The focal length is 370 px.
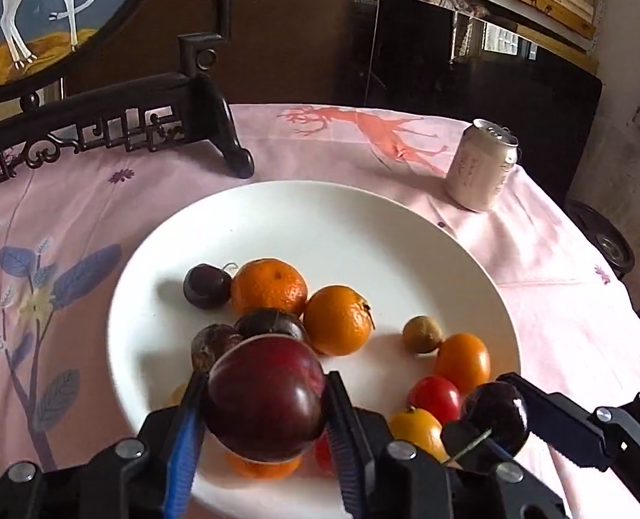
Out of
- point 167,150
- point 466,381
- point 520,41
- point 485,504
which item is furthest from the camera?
point 520,41

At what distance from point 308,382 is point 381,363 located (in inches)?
5.19

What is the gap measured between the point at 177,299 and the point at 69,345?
78 millimetres

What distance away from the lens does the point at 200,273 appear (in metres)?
0.215

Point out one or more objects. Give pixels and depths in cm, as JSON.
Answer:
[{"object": "red tomato", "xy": [435, 398], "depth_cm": 18.0}, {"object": "dark red plum", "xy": [264, 398], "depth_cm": 9.6}, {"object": "white plate", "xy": [324, 224], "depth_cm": 29.4}]

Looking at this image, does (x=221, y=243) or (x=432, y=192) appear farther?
(x=432, y=192)

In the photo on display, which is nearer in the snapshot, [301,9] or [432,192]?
[432,192]

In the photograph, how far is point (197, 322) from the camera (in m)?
0.217

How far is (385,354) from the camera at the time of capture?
229mm

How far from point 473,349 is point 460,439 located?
9.8cm

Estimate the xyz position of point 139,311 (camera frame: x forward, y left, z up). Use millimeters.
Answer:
(194, 104, -30)

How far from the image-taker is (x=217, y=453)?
0.155m

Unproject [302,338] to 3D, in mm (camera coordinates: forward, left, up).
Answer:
(190, 9, -41)

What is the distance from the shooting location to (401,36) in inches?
34.28

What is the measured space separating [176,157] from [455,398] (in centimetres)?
34.1

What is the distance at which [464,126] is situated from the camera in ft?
1.907

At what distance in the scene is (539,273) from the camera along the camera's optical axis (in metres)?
0.321

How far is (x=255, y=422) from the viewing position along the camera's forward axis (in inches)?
3.75
